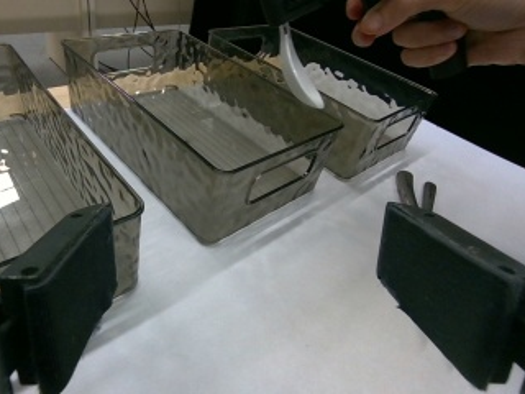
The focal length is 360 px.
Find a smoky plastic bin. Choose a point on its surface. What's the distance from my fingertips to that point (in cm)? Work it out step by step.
Where the fingertips would meet: pixel (250, 220), depth ≈ 11.4 cm
Smoky plastic bin: pixel (220, 142), depth ≈ 40.6 cm
Forward = object depth - fingertip depth = 40.6 - 11.4 = 29.2 cm
Right of the fingertips ≈ -0.9 cm
Down from the fingertips ≈ -7.0 cm
Distance = sqrt(forward^2 + right^2 + down^2) = sqrt(29.2^2 + (-0.9)^2 + (-7.0)^2) = 30.0 cm
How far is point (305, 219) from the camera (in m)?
0.33
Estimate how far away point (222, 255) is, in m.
0.28
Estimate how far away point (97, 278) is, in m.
0.08
